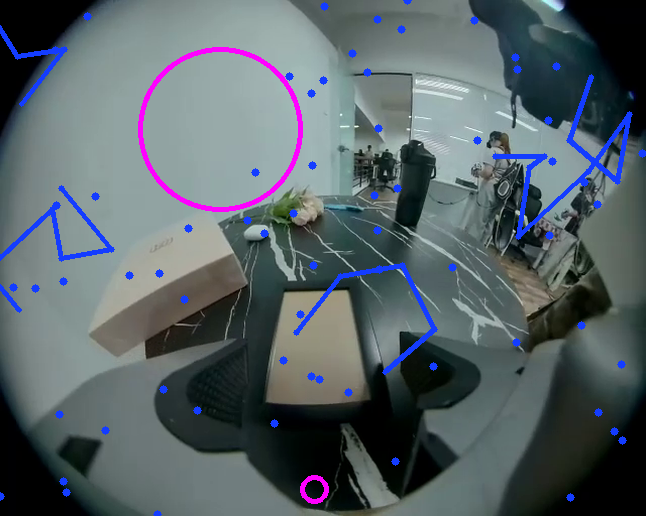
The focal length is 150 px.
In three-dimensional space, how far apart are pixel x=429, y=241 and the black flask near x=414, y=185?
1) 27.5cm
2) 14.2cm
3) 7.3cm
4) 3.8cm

2)

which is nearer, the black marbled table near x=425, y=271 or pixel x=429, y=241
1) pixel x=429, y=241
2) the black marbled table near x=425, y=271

2)

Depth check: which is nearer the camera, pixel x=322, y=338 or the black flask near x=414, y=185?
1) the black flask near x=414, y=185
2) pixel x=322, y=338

2)

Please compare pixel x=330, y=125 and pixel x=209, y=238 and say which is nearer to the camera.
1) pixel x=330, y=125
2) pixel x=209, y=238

2)

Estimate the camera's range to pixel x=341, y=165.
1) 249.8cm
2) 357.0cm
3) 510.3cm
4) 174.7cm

4)

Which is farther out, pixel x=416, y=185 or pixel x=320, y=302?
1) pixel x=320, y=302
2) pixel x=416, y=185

2)

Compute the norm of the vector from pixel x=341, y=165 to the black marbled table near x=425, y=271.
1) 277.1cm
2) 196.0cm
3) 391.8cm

2)

